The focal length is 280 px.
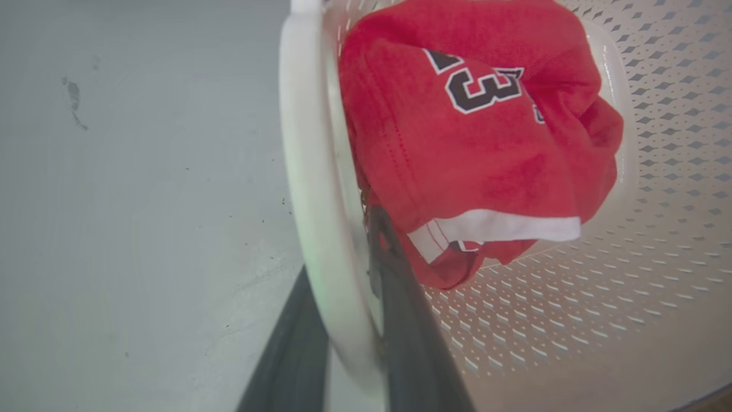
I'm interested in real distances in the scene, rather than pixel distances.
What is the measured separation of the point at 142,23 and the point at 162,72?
3.9cm

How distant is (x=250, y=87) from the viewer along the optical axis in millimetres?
205

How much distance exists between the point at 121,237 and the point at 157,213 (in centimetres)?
3.2

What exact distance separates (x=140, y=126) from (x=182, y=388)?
19.8 centimetres

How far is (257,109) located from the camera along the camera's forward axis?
205mm

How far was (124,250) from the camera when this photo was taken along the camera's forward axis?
0.199 m

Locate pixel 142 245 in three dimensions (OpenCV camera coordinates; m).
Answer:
(-0.164, 0.036, 0.200)

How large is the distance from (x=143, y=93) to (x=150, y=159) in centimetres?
4.9

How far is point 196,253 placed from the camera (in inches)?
7.92

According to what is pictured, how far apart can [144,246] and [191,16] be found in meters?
0.174

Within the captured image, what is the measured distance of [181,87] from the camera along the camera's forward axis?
0.663 ft

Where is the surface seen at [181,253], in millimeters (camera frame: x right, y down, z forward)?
(-134, 41, 201)

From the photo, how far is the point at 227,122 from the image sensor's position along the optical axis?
20.5cm

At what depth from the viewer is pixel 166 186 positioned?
20.2 centimetres

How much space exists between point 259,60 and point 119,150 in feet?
0.398

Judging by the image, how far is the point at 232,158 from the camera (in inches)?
8.05

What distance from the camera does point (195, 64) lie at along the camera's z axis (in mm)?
203

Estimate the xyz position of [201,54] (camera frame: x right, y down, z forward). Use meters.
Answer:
(-0.122, -0.106, 0.203)
